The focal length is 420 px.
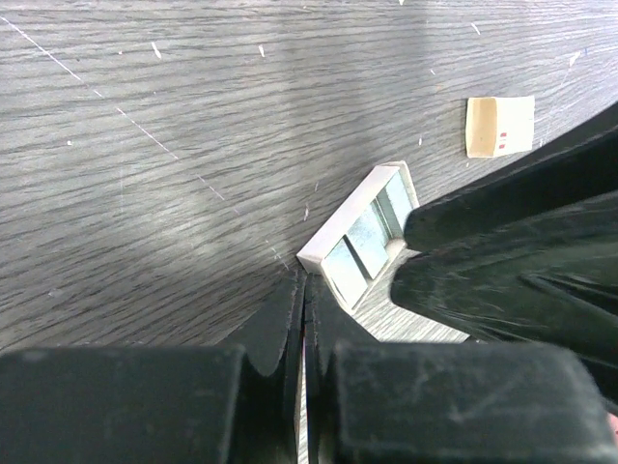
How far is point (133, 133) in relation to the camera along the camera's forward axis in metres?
0.108

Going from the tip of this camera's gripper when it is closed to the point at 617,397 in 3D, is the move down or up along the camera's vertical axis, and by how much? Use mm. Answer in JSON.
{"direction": "down", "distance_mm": 22}

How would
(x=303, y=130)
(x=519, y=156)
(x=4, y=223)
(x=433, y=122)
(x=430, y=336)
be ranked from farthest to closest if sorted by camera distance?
(x=519, y=156) > (x=430, y=336) > (x=433, y=122) > (x=303, y=130) > (x=4, y=223)

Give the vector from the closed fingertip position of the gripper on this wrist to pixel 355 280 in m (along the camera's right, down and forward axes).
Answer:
(0.020, 0.000, 0.010)

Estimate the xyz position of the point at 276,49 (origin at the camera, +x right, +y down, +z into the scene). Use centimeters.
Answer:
(-1.1, -5.9, 13.5)

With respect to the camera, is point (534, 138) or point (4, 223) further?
point (534, 138)

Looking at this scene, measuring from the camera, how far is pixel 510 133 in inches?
8.89

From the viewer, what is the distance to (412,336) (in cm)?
21.4

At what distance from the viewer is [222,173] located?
12.7 cm

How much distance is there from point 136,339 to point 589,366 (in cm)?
12.2

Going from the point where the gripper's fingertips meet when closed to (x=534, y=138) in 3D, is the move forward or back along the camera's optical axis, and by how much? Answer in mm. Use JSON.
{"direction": "forward", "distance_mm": 143}

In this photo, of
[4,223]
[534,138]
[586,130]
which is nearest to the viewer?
[4,223]

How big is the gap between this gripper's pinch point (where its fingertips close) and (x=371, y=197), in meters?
0.043

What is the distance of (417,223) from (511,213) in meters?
0.028

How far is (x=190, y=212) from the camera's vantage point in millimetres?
122

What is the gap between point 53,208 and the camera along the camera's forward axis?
9.7cm

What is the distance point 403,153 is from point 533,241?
10.0 cm

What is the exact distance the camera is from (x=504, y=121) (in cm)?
21.8

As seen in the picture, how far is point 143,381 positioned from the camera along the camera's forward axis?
0.032 m

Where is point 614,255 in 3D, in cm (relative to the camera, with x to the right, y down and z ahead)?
(6.8, 0.5, 9.1)

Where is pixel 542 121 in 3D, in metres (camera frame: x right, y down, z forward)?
(0.168, -0.080, 0.299)

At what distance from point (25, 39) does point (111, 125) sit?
0.079 feet

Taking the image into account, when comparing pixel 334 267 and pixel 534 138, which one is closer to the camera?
pixel 334 267

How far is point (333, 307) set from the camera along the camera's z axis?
4.28 inches

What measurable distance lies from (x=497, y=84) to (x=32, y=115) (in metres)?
0.239

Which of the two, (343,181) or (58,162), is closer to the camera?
(58,162)
